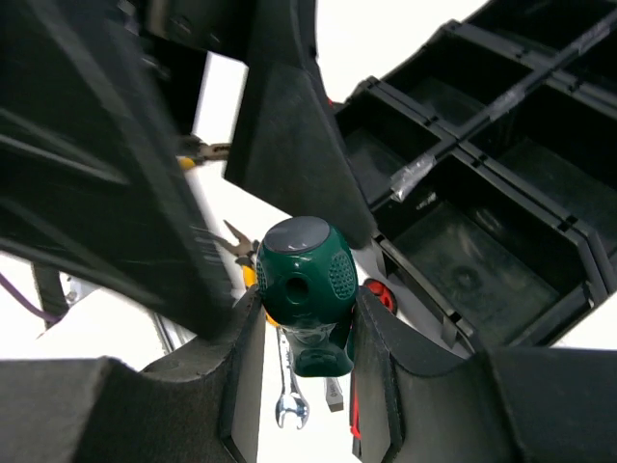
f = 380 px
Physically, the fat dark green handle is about 5.9 cm in length.
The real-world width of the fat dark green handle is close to 3.2 cm.
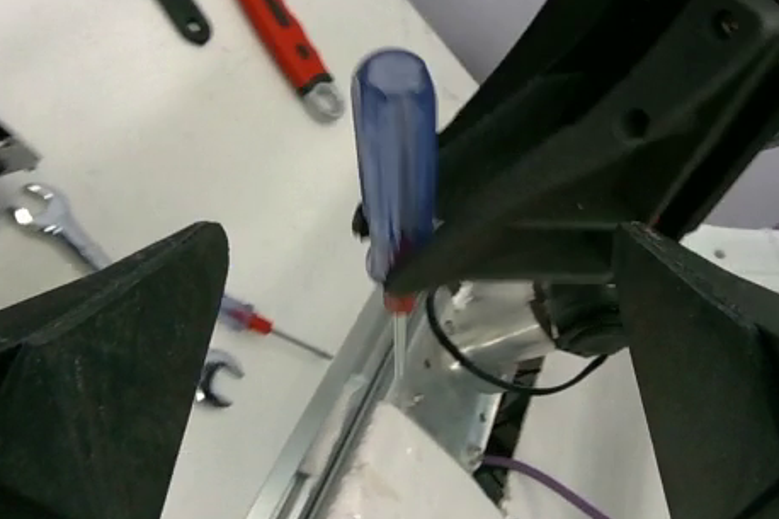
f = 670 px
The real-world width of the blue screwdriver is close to 2.0 cm.
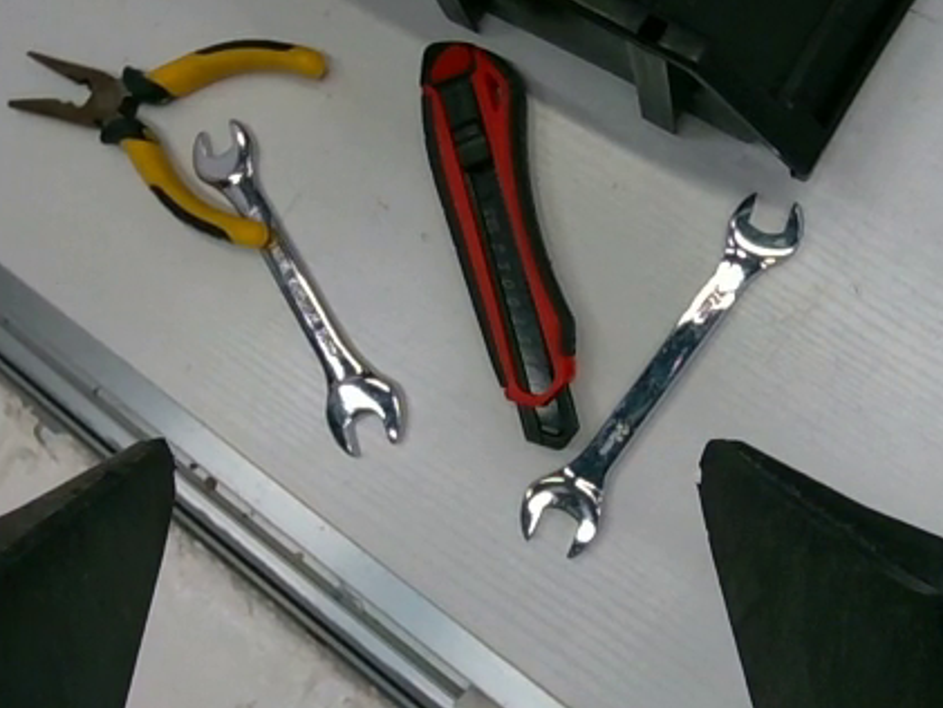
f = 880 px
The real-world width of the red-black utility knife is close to 3.1 cm.
